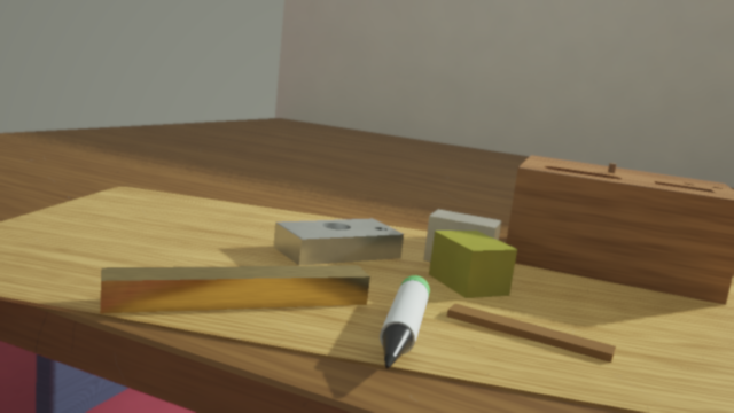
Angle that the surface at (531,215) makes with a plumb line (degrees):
0
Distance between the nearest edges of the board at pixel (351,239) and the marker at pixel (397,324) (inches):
3
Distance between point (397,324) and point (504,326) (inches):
3
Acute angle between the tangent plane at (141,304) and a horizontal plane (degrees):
90
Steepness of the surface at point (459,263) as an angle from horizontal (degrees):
90
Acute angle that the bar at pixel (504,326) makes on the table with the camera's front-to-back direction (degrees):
65
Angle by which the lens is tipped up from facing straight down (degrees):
78
